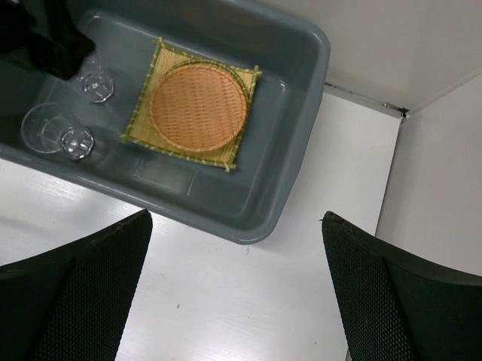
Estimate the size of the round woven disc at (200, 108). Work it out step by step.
True size: about 17.6 cm
Edges: (150, 108), (246, 108)
Apparent size = 246 - 150 = 96 px
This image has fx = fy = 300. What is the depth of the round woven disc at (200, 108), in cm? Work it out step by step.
Depth = focal length * true size / apparent size = 300 * 17.6 / 96 = 55.0 cm
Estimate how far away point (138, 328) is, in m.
0.513
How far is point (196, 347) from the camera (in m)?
0.518
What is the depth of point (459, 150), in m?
0.473
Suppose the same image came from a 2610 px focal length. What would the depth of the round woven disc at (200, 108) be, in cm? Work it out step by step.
Depth = focal length * true size / apparent size = 2610 * 17.6 / 96 = 478.5 cm
